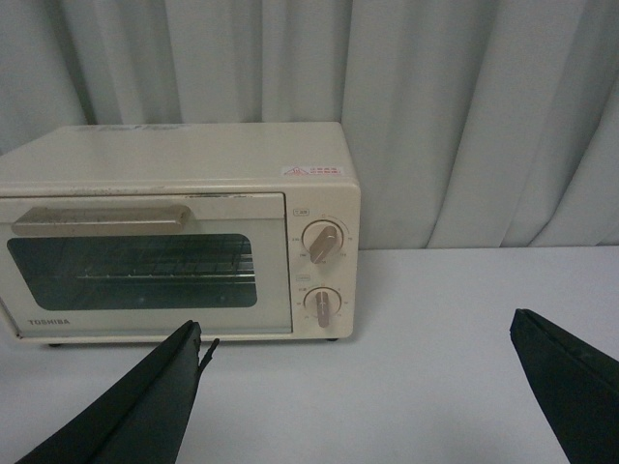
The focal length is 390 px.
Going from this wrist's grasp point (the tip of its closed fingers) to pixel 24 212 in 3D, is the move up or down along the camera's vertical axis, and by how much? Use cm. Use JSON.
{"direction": "up", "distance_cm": 4.3}

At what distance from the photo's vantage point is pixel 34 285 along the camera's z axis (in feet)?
1.218

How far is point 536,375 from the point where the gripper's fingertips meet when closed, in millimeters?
48

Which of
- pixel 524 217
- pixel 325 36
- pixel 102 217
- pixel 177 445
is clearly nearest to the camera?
pixel 177 445

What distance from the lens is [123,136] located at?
1.436 ft

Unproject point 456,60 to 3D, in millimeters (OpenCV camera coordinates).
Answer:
(170, -206, 446)

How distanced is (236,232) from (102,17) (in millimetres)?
287

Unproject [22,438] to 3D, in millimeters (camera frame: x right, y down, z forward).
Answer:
(-259, 182, 344)

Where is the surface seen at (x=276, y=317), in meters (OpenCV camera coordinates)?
(-0.034, 0.082, 0.390)

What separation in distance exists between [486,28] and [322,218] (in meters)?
0.301

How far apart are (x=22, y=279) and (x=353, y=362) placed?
1.113ft

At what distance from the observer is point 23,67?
43.9 cm

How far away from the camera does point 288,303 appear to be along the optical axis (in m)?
0.380

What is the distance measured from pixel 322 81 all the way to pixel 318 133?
0.073 m

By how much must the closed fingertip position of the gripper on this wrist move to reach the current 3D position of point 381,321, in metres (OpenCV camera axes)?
(0.079, 0.080, 0.365)

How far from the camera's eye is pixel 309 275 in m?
0.360

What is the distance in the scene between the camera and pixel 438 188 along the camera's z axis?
537mm

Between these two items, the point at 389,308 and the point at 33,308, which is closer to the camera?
the point at 33,308

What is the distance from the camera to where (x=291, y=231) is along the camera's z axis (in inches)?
13.17

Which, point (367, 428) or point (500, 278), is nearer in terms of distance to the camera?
point (367, 428)

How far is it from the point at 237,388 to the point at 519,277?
1.343 feet

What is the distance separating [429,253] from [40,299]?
0.499 metres

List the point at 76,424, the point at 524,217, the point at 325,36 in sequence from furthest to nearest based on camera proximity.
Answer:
the point at 524,217
the point at 325,36
the point at 76,424

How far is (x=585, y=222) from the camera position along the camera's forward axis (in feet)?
1.842

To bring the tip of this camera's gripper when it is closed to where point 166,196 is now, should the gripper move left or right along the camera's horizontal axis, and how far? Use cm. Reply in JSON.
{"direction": "left", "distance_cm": 12.5}

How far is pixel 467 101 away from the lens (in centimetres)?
47.1

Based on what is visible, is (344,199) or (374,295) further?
(374,295)
